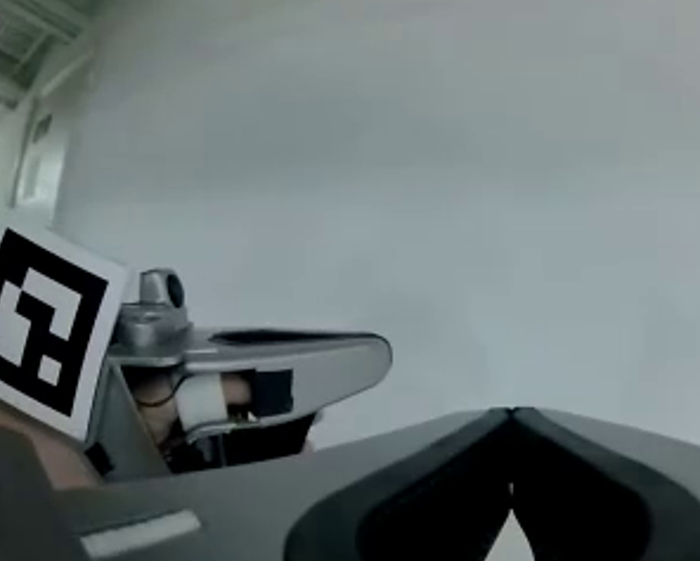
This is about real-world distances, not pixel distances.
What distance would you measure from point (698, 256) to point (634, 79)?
34.9 cm

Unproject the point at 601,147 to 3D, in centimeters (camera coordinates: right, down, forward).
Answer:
(40.2, -22.2, 46.1)

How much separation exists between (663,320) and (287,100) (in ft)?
2.940

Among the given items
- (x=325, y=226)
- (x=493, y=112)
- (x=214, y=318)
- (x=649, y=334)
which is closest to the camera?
(x=649, y=334)

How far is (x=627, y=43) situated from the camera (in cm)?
43.0

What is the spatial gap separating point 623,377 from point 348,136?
2.231 feet

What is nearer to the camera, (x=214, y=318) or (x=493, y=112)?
(x=493, y=112)

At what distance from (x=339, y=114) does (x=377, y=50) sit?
16.4cm

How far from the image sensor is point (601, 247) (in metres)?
0.461

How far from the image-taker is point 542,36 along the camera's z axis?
0.517 m

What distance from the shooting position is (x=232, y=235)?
861 mm

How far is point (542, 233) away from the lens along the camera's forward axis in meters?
0.513

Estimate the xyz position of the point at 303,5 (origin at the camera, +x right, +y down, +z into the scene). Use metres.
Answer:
(-0.179, -0.695, 0.835)

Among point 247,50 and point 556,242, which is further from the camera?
point 247,50

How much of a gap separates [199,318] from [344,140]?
1.735 ft

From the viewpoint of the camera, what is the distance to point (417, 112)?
0.641m

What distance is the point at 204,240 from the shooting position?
912mm

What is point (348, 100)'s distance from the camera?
0.725 meters

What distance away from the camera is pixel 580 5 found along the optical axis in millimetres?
477

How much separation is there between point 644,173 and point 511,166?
0.233 metres

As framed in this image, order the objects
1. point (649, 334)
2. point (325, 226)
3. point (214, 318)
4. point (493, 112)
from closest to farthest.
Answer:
point (649, 334)
point (493, 112)
point (325, 226)
point (214, 318)

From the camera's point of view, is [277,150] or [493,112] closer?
[493,112]

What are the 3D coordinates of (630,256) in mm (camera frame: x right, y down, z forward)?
(426, -28, 437)
